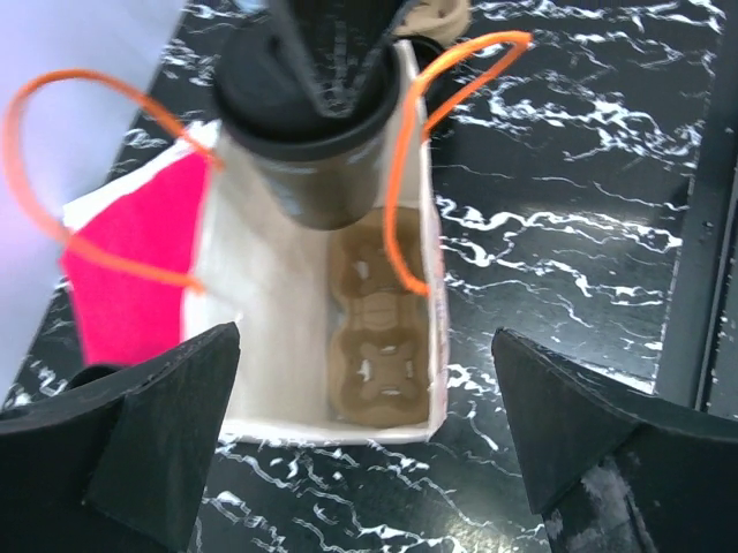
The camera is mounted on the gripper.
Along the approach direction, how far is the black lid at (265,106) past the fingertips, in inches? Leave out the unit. 3.5
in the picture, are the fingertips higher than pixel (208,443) yes
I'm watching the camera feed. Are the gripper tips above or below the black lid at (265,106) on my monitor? below
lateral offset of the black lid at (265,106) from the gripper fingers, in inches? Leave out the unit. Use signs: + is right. -1.6
